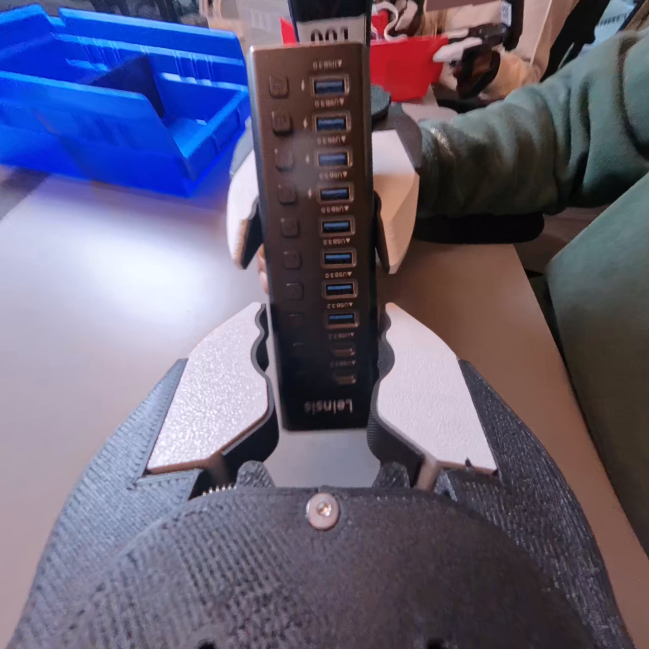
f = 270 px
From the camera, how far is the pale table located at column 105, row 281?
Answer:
25.5 cm
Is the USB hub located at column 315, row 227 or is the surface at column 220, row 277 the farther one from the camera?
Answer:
the surface at column 220, row 277
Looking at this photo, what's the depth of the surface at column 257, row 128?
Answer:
10.9 cm
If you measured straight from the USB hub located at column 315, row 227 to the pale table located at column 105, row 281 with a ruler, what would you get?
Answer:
24.6 cm
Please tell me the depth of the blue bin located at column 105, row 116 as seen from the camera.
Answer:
25.6 cm
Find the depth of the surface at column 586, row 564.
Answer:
4.7 cm
